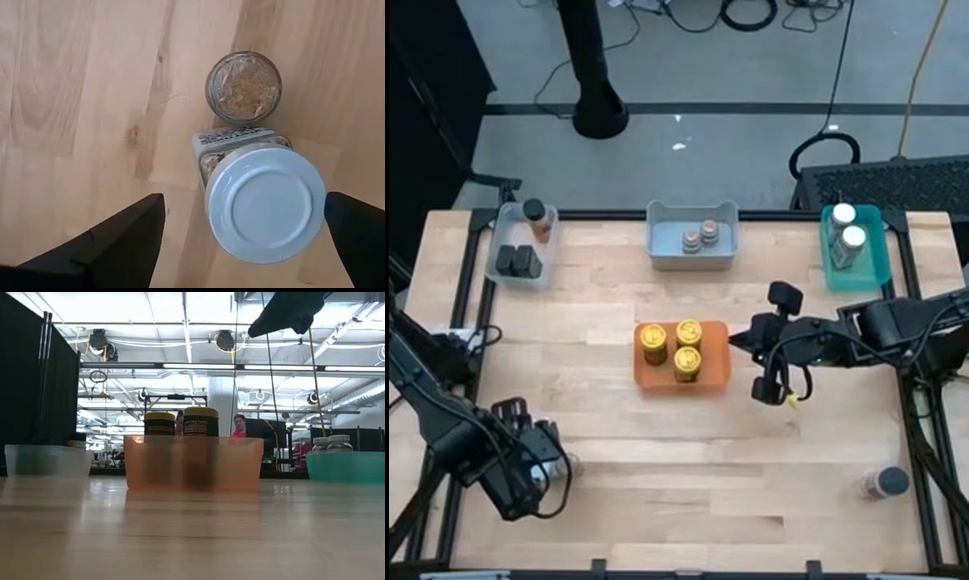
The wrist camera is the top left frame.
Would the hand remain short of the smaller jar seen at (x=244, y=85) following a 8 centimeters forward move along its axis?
No.

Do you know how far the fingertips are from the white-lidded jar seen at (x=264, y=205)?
1.0 centimeters.

